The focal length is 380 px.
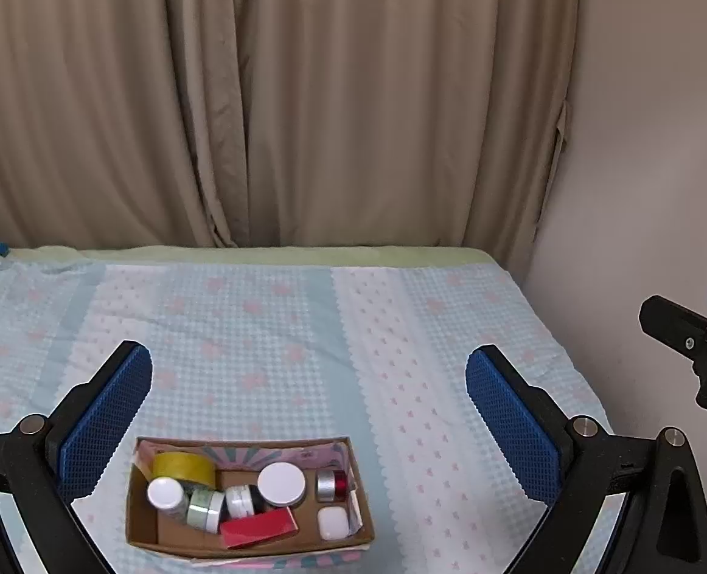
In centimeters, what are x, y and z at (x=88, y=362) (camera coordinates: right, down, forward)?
(-51.6, 16.8, 59.6)

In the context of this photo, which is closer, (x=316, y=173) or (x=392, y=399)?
(x=392, y=399)

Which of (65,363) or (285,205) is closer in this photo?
(65,363)

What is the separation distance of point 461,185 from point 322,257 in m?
0.44

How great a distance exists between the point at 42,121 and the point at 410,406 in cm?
108.4

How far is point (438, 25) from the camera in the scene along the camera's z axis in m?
0.70

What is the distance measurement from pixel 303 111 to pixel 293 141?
0.09 metres

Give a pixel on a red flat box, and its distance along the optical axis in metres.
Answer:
[259,528], 0.424 metres

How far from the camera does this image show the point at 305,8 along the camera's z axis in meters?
0.66

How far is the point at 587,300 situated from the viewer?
0.87 meters

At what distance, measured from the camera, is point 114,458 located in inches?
18.73

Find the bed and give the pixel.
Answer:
(286, 330)

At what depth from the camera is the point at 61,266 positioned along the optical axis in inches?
30.14

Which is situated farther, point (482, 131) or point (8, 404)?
point (482, 131)

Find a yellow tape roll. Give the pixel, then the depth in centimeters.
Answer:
[183, 468], 42.9 centimeters

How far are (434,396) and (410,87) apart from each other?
0.68 m

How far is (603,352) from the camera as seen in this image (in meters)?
0.81

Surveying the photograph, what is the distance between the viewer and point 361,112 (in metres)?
0.81

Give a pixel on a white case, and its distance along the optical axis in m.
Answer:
[333,523], 0.466 m

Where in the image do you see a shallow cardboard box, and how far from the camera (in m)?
(146, 522), 0.384 m

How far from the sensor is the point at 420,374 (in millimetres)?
719

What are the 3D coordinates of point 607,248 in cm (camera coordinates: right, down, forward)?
(65.2, -7.4, 79.1)
